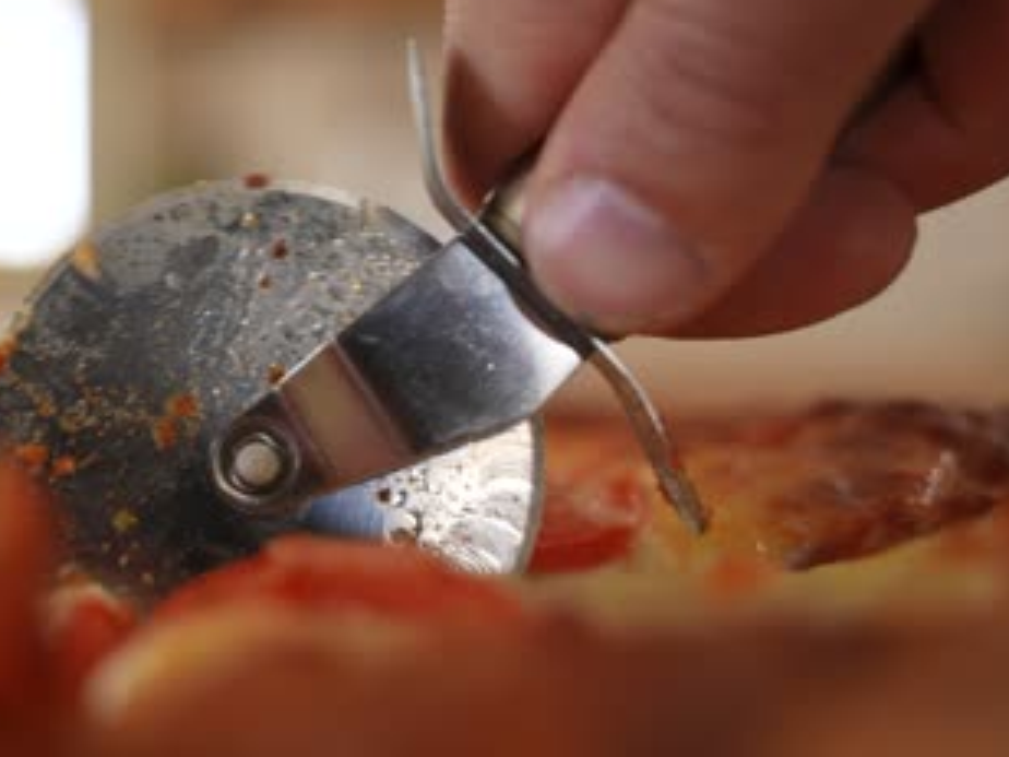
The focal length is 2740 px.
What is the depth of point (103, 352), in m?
0.308
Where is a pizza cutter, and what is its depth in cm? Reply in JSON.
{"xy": [289, 381], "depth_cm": 30.0}
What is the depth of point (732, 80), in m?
0.272
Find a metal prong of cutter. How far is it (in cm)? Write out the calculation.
Pixel: (558, 322)
Edge pixels: (407, 47), (709, 519)
Size in pixels = √((709 - 407)² + (519 - 47)²) = 560 px
Real size ≈ 6.2 cm
Depth = focal length × real size / size in pixels = 2740 × 6.2 / 560 = 30.3 cm
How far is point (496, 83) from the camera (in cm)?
32.4
